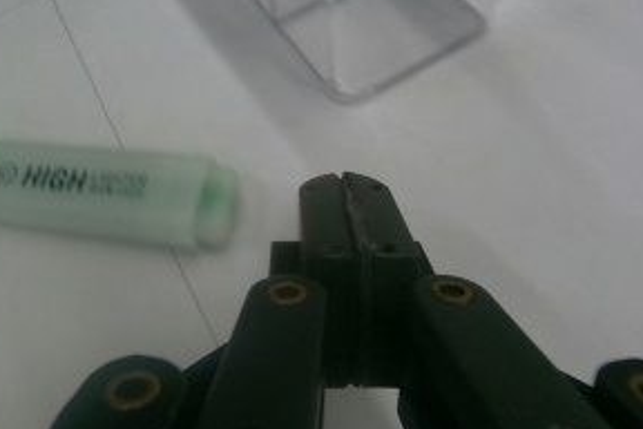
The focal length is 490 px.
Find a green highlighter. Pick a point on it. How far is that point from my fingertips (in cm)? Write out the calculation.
Where the fingertips would meet: pixel (334, 215), depth ≈ 11.2 cm
Green highlighter: pixel (36, 188), depth ≈ 13.0 cm
Forward = object depth − fingertip depth = 13.0 − 11.2 = 1.8 cm
Right of the fingertips ≈ -7.8 cm
Down from the fingertips ≈ -0.6 cm
Total distance = √(forward² + right² + down²) = √(1.8² + (-7.8)² + (-0.6)²) = 8.0 cm
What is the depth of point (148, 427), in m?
0.050
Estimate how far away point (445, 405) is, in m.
0.060
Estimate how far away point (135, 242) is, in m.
0.135
